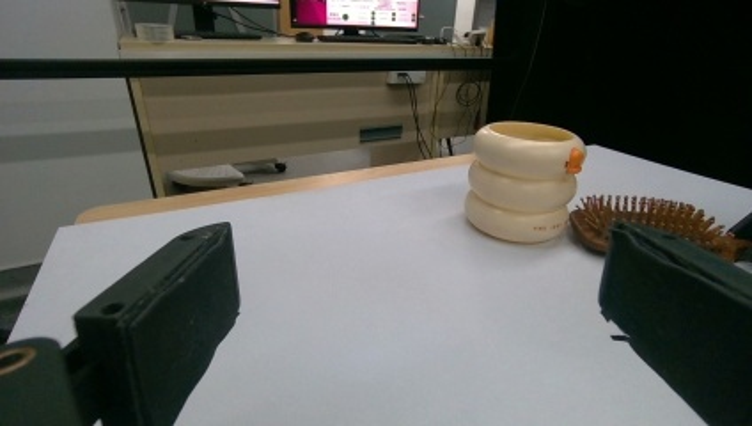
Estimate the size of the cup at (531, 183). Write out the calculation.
Physical size ≈ 9.8 cm
Opposite edges: (468, 172), (574, 192)
Size in pixels = √((574 − 468)² + (192 − 172)²) = 108 px
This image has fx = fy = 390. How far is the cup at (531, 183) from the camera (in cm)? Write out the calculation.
Distance = focal length × physical size ÷ size in pixels = 390 × 9.8 ÷ 108 = 35.4 cm
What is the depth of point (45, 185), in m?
1.190
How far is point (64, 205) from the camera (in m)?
1.234
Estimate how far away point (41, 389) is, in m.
0.048
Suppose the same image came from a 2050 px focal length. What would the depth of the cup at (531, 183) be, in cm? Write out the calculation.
Distance = focal length × physical size ÷ size in pixels = 2050 × 9.8 ÷ 108 = 186.0 cm
